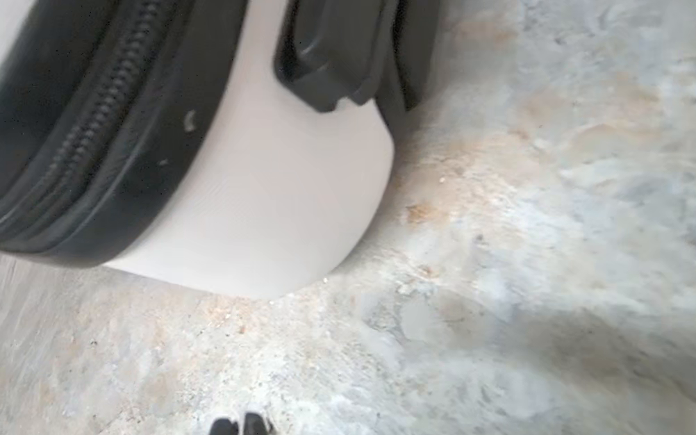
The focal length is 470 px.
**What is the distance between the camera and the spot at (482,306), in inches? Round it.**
6 in

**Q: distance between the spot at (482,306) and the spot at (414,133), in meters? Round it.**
0.06 m

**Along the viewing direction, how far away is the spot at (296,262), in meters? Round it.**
0.15 m

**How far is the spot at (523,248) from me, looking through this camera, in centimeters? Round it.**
14 cm

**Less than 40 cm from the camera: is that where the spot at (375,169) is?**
Yep

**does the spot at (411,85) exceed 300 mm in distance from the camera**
Nope

